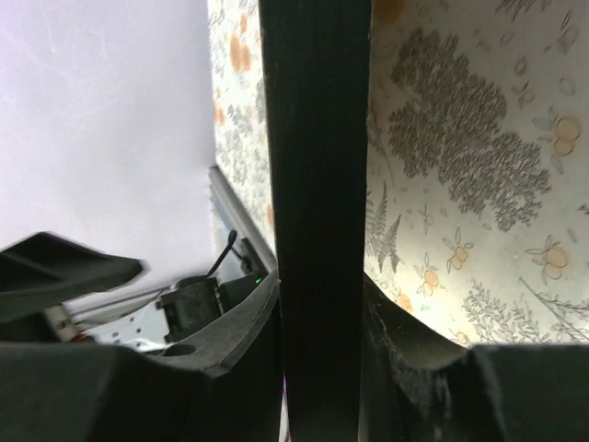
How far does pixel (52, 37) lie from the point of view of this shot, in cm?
57.6
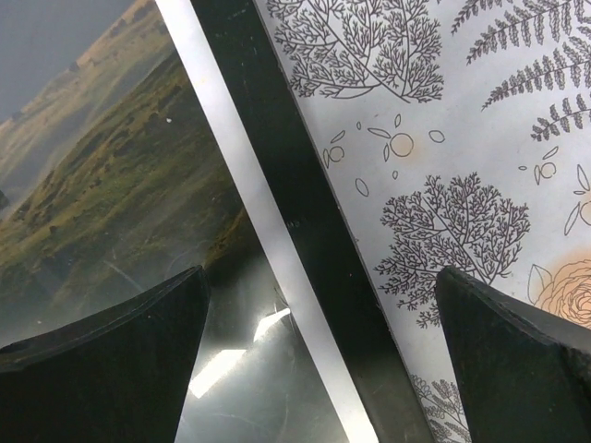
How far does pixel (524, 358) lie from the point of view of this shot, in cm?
7.9
